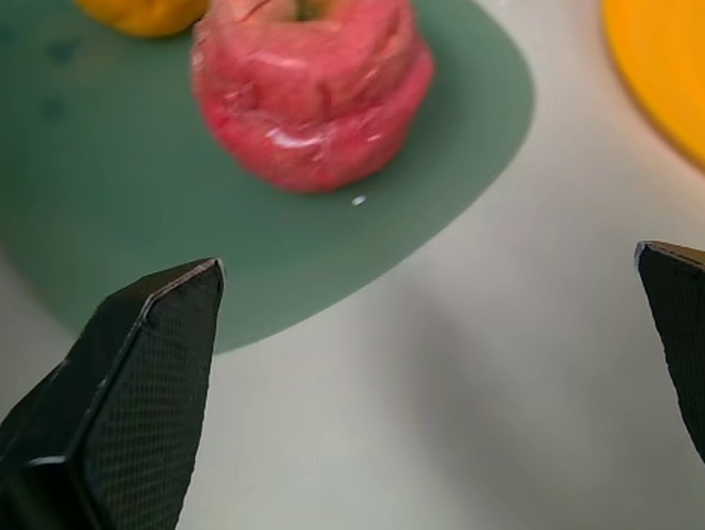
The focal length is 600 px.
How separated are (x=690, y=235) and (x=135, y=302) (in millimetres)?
198

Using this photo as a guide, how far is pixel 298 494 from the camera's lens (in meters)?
0.177

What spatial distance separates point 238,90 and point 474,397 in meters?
0.117

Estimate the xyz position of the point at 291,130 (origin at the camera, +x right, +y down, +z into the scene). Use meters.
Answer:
(-0.018, -0.041, 0.180)

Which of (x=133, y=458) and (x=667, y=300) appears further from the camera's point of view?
(x=667, y=300)

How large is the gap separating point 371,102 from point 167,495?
133mm

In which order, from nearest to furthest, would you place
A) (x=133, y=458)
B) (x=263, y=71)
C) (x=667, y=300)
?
(x=133, y=458) < (x=667, y=300) < (x=263, y=71)

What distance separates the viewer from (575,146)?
226mm

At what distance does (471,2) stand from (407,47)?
102mm

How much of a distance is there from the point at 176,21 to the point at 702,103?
215mm

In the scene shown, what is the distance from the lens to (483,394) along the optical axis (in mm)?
184

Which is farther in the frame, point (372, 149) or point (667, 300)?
point (372, 149)

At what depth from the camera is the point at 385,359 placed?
192 mm

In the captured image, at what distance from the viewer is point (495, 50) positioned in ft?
0.816

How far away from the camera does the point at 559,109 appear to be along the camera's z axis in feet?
0.768

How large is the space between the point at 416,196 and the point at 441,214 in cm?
1.1

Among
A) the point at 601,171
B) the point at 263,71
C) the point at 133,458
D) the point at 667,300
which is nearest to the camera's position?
the point at 133,458

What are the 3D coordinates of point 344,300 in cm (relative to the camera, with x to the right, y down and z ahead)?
(-0.3, 1.2, 20.3)

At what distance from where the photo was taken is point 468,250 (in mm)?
208

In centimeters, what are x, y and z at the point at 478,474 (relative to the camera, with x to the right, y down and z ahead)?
(3.7, 6.0, 17.4)

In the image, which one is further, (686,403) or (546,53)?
(546,53)

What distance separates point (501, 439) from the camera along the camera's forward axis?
177mm

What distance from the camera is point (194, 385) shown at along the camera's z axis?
0.085 meters
